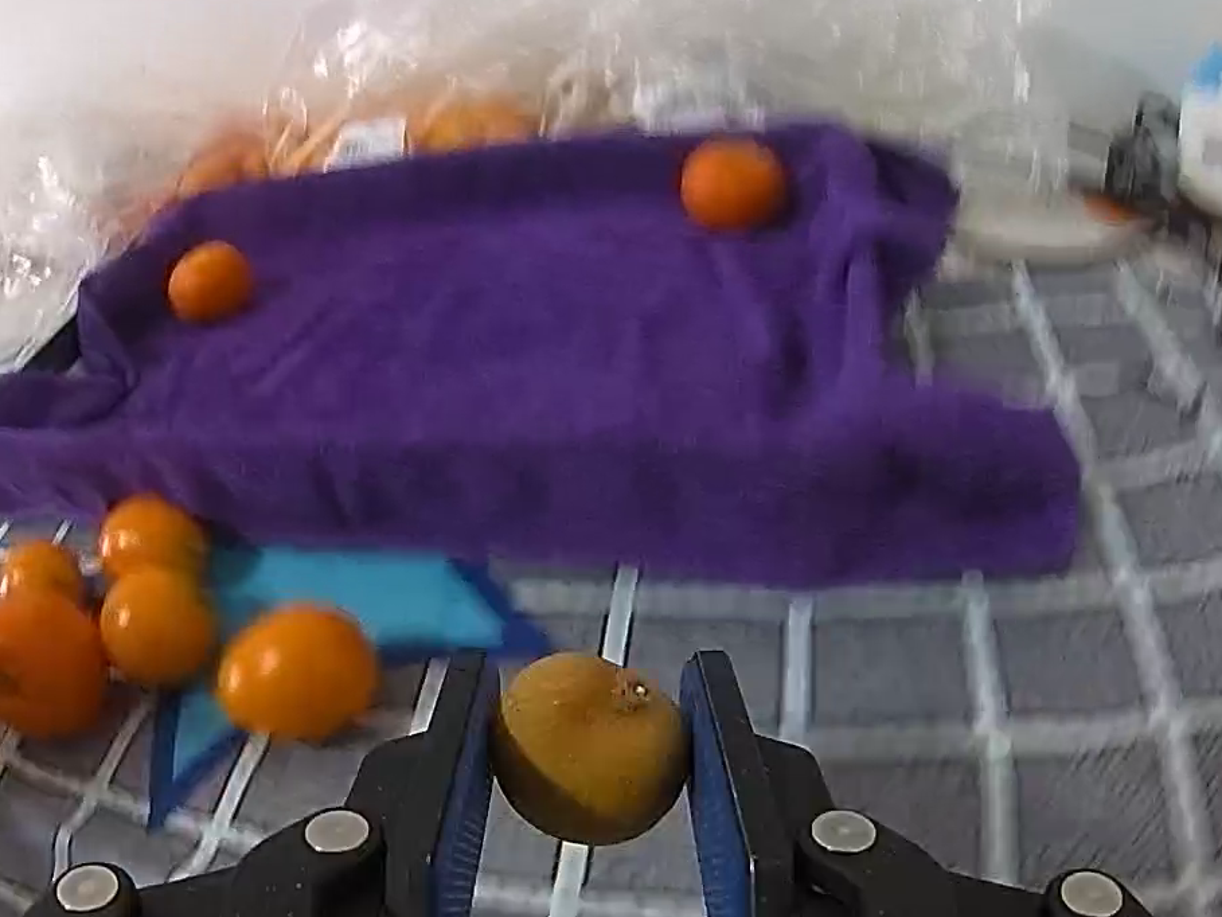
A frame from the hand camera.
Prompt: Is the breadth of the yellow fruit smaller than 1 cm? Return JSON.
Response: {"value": false}

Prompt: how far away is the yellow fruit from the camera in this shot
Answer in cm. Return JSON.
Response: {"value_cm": 9.2}

